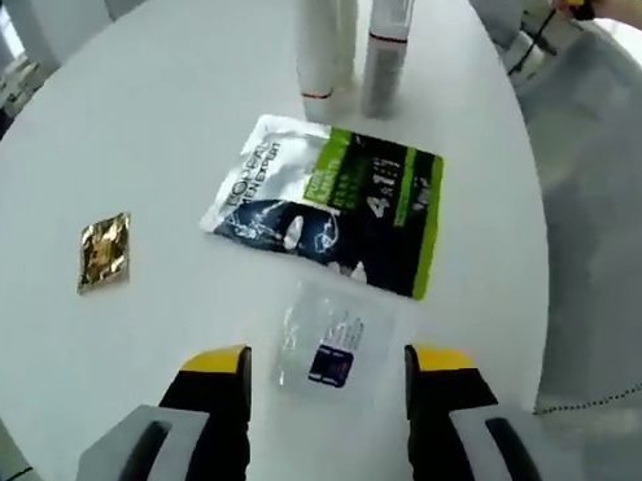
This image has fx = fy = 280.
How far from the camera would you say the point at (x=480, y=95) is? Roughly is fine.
0.25 m.
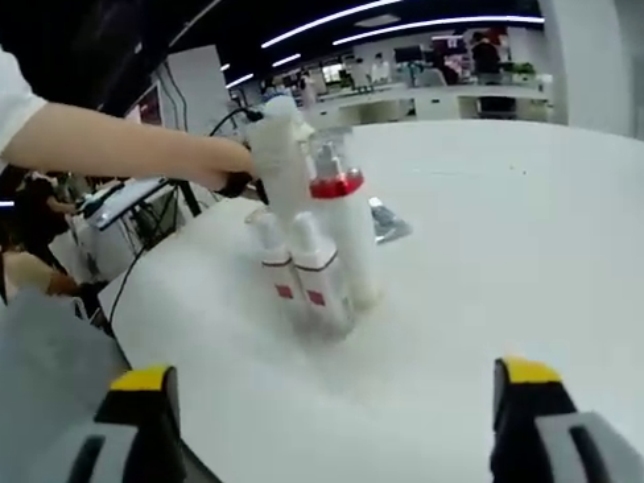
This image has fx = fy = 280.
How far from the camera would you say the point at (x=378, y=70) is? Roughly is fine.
4.43 m.
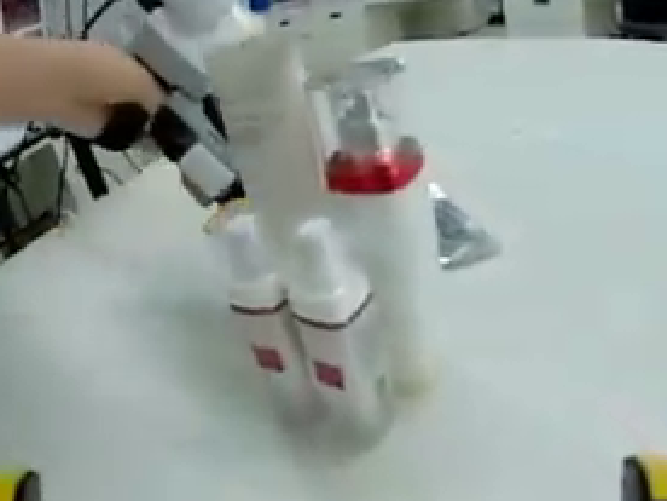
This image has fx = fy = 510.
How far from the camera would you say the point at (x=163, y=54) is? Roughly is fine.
0.29 m.
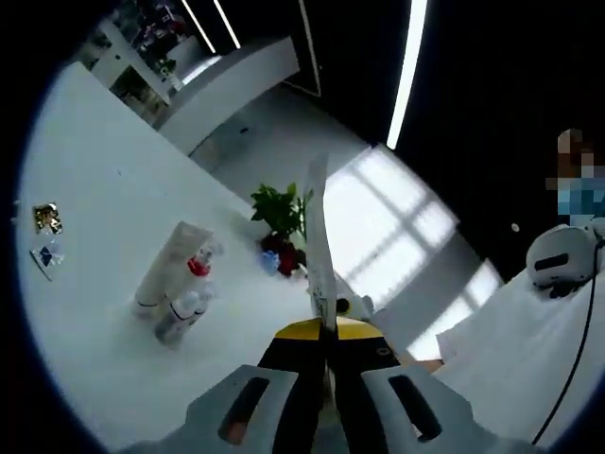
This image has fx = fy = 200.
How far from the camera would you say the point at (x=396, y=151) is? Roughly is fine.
2.67 m.
